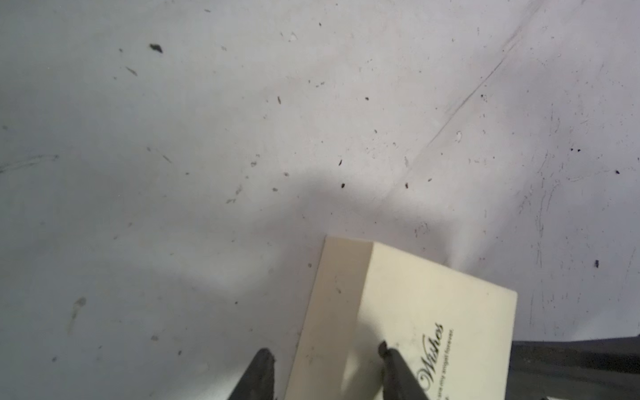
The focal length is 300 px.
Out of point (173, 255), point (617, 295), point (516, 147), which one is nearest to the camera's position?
point (173, 255)

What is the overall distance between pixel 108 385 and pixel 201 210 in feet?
0.186

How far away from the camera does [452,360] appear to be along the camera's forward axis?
109mm

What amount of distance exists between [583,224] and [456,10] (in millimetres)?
177

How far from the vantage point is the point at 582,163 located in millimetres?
221

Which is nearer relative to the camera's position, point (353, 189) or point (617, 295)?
point (353, 189)

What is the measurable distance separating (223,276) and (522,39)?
0.748 ft

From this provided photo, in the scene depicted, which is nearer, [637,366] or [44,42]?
[44,42]

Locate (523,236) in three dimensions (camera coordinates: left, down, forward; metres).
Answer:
(-0.130, 0.022, 0.186)

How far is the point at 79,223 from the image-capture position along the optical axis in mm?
94

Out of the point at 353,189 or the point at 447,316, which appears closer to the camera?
the point at 447,316

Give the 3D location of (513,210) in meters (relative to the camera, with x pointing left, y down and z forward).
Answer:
(-0.121, 0.006, 0.182)

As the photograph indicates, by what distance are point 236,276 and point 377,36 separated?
119mm

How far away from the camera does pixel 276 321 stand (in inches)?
4.66

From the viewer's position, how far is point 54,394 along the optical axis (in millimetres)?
91

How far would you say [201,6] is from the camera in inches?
4.32

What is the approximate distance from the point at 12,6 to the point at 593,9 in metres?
0.364

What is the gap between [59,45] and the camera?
93 millimetres

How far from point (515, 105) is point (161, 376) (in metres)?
0.227

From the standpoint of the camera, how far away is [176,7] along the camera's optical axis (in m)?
0.106

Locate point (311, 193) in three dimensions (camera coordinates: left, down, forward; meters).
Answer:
(0.003, -0.003, 0.125)

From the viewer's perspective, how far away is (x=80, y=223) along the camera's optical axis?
94mm

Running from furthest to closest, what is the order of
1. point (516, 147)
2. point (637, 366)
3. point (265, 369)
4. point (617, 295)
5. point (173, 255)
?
point (617, 295), point (516, 147), point (637, 366), point (173, 255), point (265, 369)
